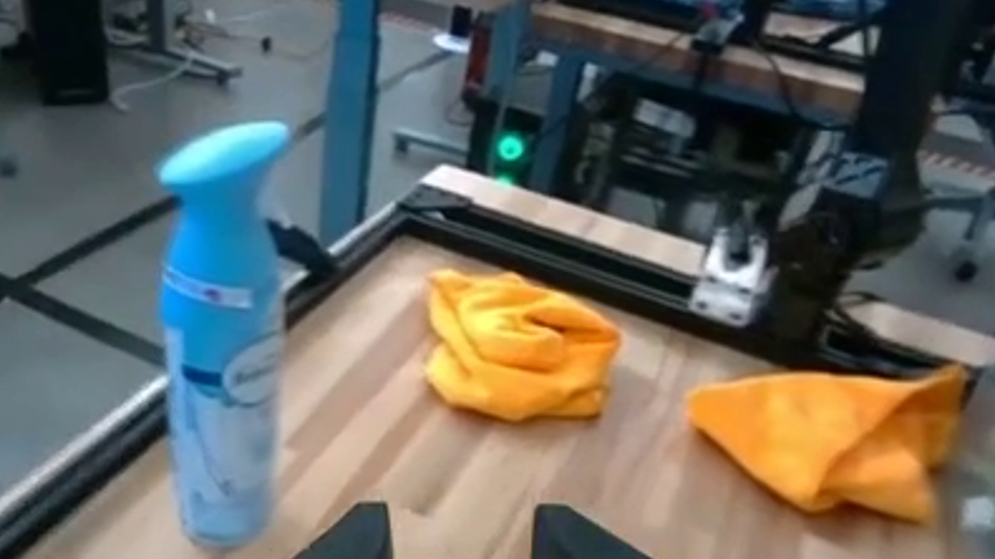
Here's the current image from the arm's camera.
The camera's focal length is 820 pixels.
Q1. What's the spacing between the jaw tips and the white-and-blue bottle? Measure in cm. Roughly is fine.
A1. 29

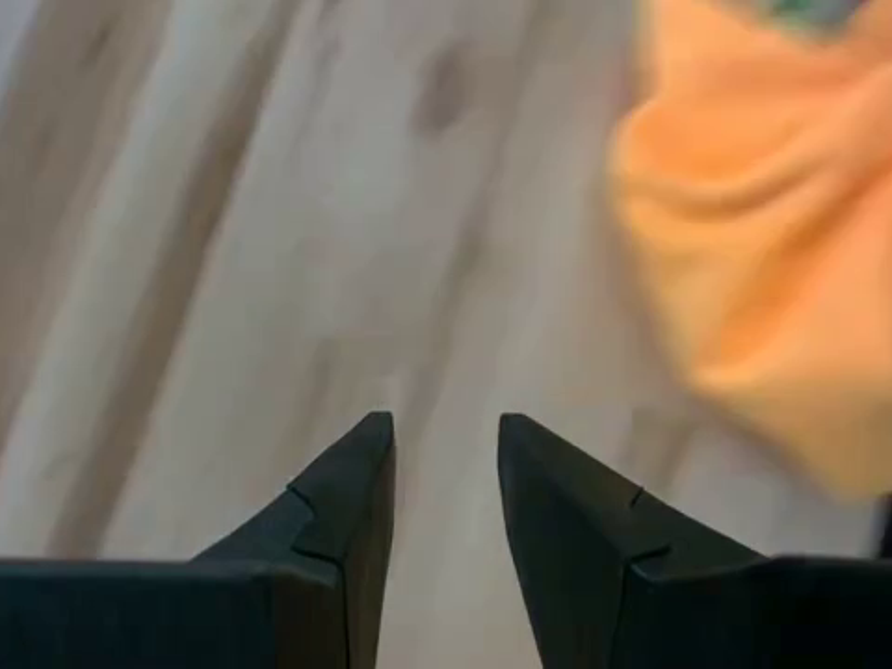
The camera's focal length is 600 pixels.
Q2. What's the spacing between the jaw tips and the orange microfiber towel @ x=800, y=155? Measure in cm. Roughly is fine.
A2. 16

